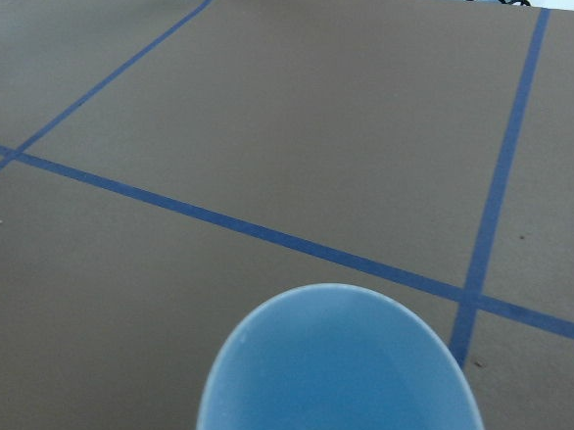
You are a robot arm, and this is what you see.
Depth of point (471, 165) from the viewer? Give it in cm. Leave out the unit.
32
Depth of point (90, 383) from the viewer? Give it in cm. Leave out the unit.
25
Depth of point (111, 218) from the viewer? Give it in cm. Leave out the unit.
33
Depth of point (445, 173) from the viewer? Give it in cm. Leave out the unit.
32
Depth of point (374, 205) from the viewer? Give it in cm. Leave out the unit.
31
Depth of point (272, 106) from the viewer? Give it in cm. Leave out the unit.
40
